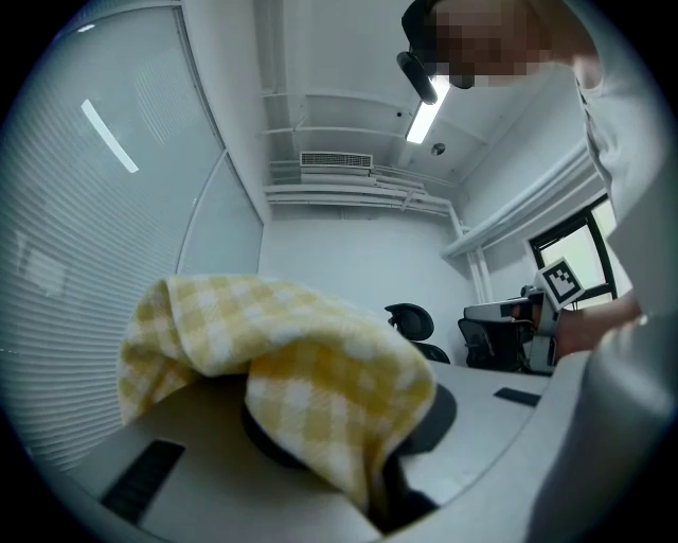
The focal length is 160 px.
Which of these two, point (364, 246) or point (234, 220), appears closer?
point (234, 220)

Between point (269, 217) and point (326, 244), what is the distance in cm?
93.6

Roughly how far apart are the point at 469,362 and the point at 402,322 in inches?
61.49

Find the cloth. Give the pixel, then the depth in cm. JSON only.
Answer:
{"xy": [286, 355], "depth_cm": 6.4}

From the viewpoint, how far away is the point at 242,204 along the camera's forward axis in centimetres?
134.5

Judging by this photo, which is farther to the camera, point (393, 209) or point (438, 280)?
point (393, 209)

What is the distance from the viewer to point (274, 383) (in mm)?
61

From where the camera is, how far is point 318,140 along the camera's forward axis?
194.5 cm

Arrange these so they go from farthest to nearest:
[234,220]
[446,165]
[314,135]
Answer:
[446,165] → [314,135] → [234,220]

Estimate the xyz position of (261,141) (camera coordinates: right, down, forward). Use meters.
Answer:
(-0.994, -1.607, 1.560)

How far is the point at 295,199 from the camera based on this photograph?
2092mm

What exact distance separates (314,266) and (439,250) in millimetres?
2100

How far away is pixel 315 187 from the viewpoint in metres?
1.953

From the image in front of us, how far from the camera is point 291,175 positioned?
2197 mm

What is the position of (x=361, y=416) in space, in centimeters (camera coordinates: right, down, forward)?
(1.0, 7.0, 6.1)

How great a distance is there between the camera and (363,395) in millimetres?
62

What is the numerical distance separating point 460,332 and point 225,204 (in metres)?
3.247

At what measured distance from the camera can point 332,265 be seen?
85.16 inches
